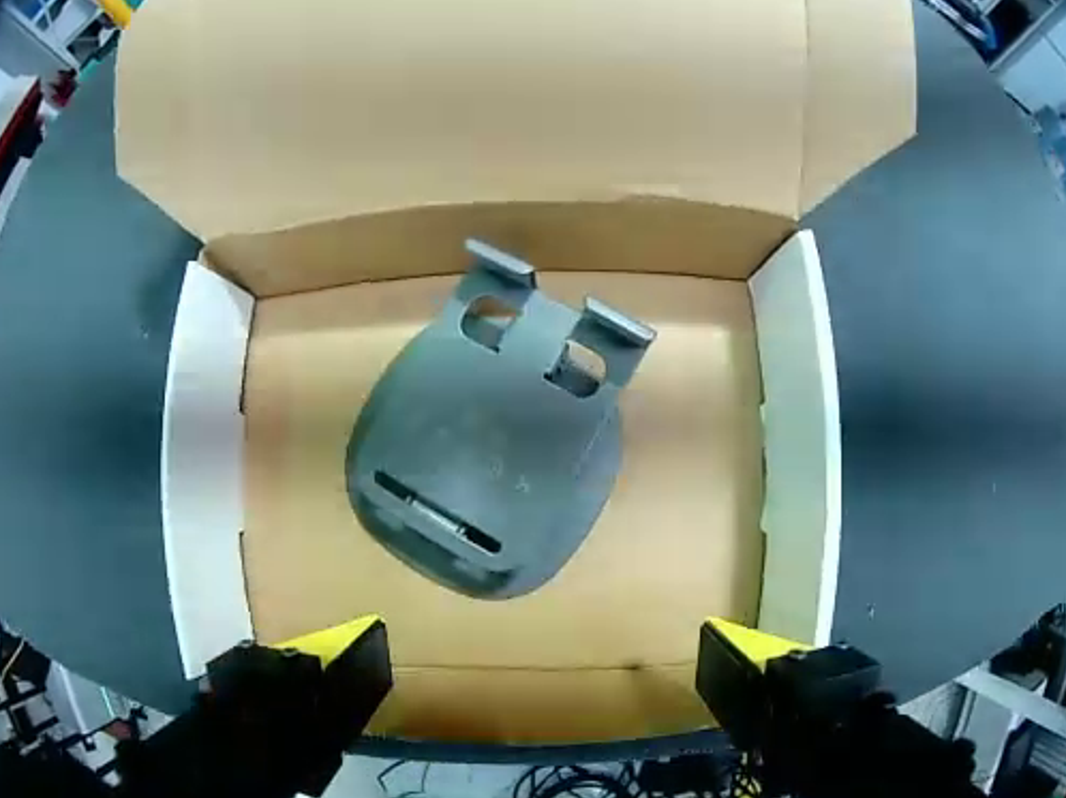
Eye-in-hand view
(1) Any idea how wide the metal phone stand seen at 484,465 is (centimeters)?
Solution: The metal phone stand seen at 484,465: about 7.6 cm.
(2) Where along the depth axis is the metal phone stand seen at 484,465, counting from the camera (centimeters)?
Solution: Maybe 12.3 cm.
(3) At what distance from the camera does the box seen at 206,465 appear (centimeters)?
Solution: 12.6 cm, roughly.
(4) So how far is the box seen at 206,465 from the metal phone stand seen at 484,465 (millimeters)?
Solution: They're about 102 mm apart.
